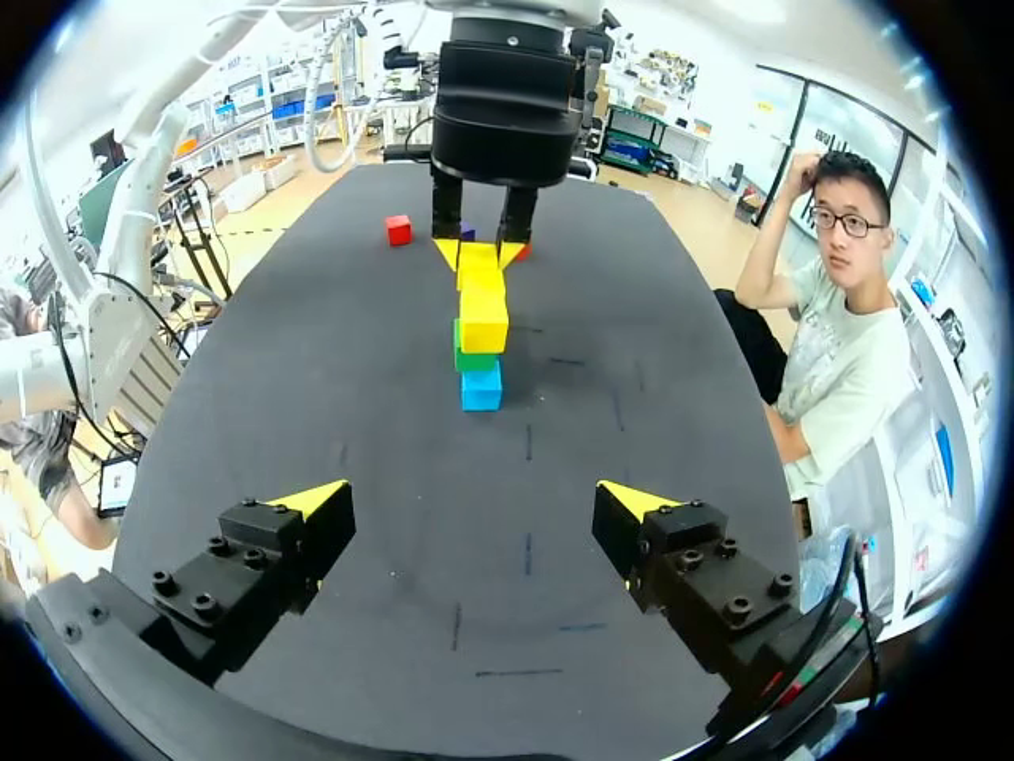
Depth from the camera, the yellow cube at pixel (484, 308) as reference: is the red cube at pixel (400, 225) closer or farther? farther
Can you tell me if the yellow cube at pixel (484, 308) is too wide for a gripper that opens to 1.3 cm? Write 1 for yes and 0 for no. 1
